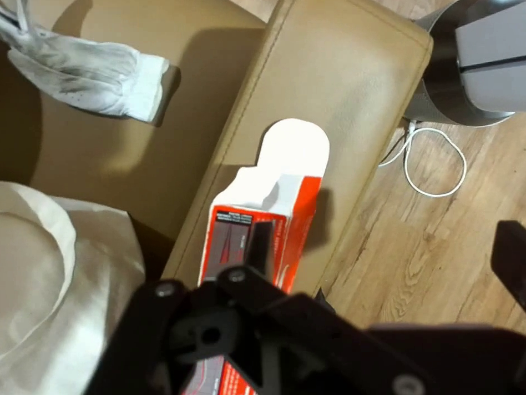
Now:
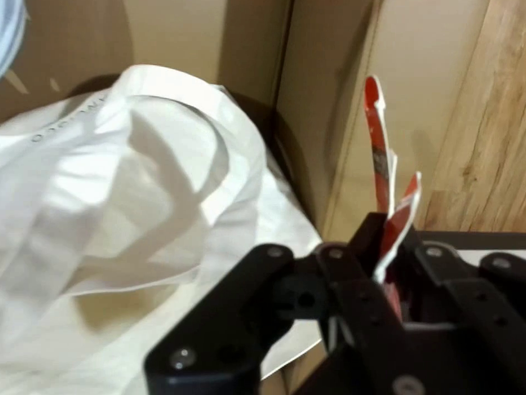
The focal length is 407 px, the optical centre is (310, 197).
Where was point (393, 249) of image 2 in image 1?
moved
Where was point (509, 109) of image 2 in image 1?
[499, 295]
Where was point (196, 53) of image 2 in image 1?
[106, 174]
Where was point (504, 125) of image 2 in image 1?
[490, 311]
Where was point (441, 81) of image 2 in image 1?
hidden
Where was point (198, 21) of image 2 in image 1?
[117, 146]
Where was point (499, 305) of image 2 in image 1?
on the gripper
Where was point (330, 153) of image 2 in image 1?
hidden
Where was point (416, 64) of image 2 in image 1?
hidden
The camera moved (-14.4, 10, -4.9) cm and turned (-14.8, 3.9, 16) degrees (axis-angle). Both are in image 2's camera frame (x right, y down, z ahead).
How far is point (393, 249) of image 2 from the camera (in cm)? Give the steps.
In image 1: it moved, so can't triangulate
Depth ≈ 13.2 cm
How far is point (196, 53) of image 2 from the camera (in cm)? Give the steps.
In image 1: (106, 174)
Lens distortion: small
Without the rotation = (106, 174) rotated by (14.8, -3.9, -16) degrees = (50, 130)
Disparity in x = 50 − 196 = -146 px
Pixels from centre = 50 − 310 = -260 px
Depth = (focal length × move right − pixels from centre × move ahead) ÷ disparity = (407 × (-14.4) − (-260) × (-4.9)) ÷ (-146) = (-5860.8 − 1274) ÷ (-146) = -7134.8 ÷ (-146) = 48.9 cm
